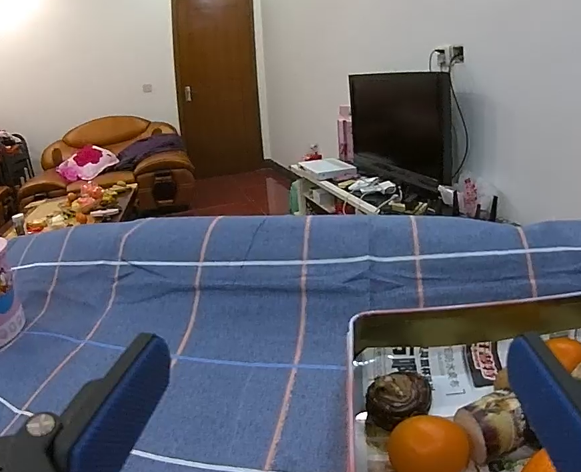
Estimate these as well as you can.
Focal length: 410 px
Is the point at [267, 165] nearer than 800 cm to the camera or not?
Yes
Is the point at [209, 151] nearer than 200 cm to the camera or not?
No
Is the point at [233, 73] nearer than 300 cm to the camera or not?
No
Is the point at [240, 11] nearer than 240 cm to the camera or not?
No
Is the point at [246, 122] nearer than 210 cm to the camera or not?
No
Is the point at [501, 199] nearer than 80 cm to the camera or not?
No
